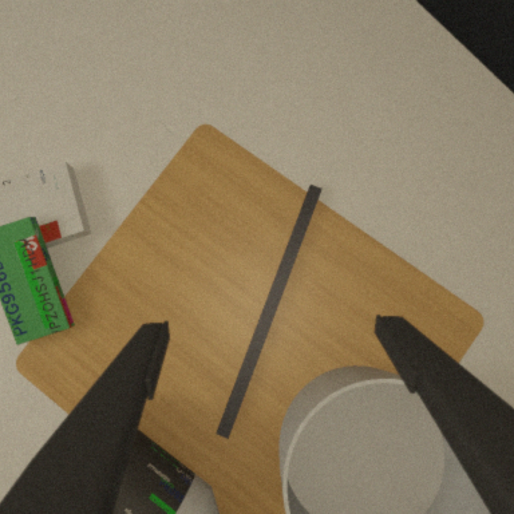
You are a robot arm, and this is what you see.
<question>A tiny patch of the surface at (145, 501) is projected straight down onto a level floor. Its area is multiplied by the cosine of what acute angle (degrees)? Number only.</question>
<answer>32</answer>
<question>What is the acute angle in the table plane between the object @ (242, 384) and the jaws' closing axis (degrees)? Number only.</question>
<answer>67</answer>
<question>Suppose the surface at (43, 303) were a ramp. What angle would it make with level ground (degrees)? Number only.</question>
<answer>12</answer>
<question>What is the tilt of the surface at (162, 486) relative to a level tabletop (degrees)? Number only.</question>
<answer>53</answer>
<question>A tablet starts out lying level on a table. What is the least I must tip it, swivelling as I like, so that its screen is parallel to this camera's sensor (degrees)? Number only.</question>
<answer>7</answer>
